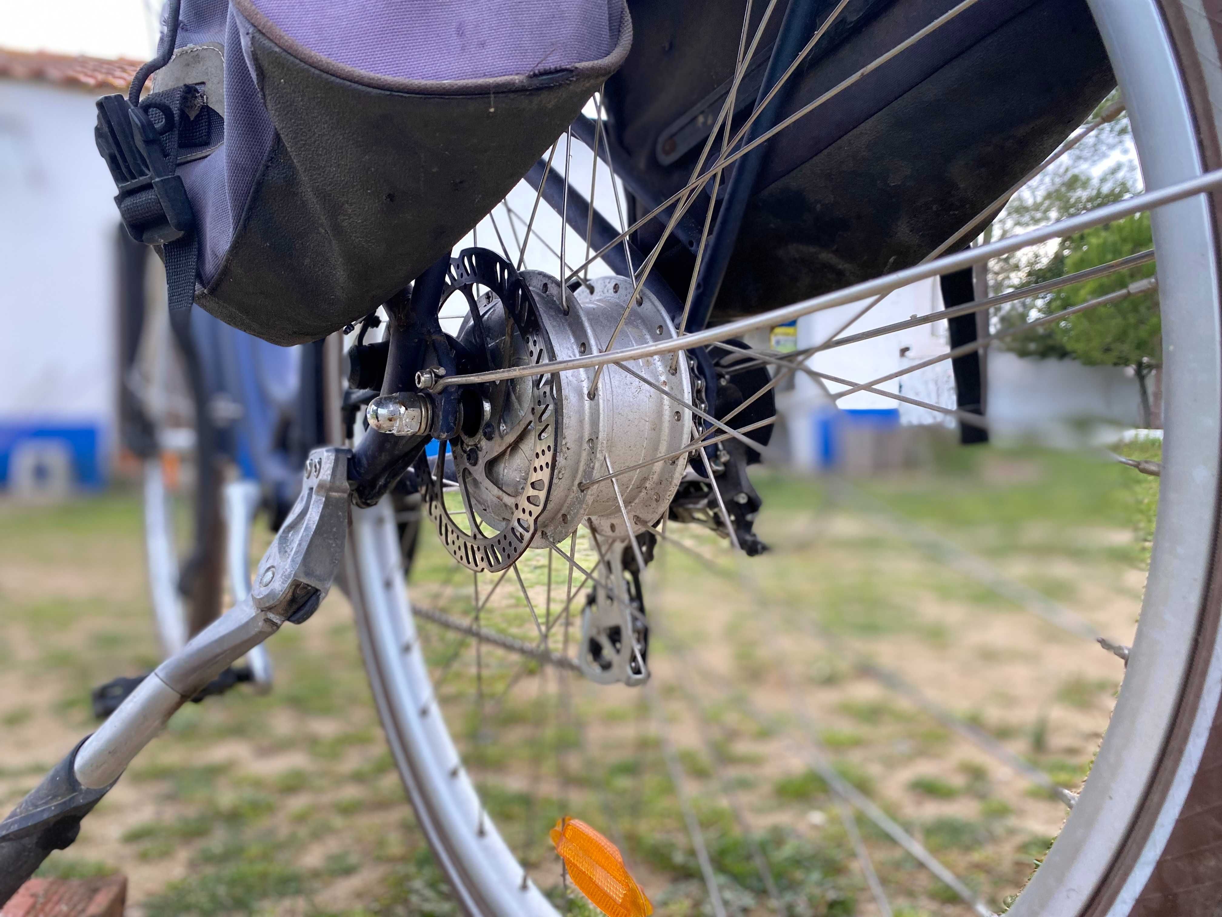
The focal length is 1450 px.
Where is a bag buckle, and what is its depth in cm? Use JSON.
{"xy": [143, 170], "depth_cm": 71.3}
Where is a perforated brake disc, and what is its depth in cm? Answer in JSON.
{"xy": [498, 422], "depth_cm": 74.5}
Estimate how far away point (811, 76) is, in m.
0.73
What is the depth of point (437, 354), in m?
0.74
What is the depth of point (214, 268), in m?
0.70
